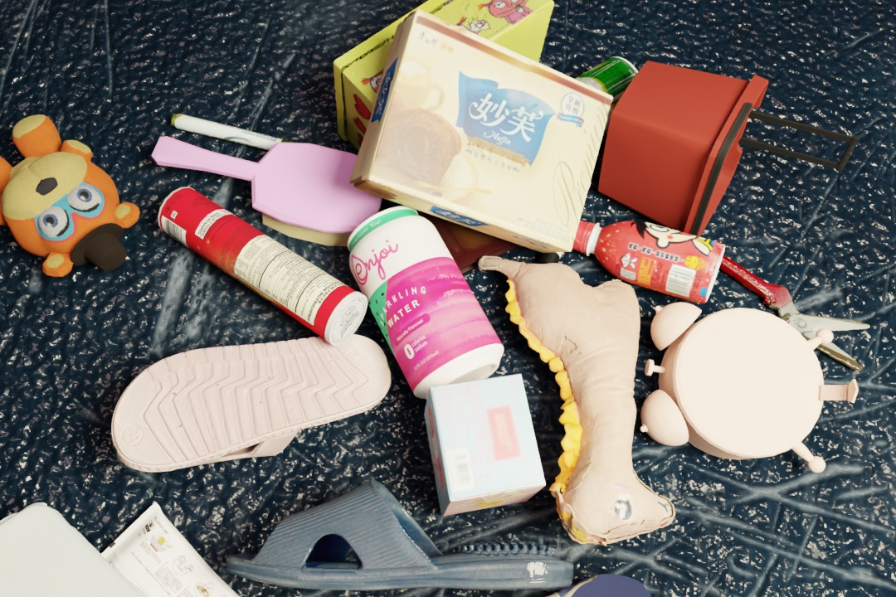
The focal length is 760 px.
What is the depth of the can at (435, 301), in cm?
68.6
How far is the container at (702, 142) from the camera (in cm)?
71.8
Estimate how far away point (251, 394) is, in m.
0.63
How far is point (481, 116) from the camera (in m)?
0.66
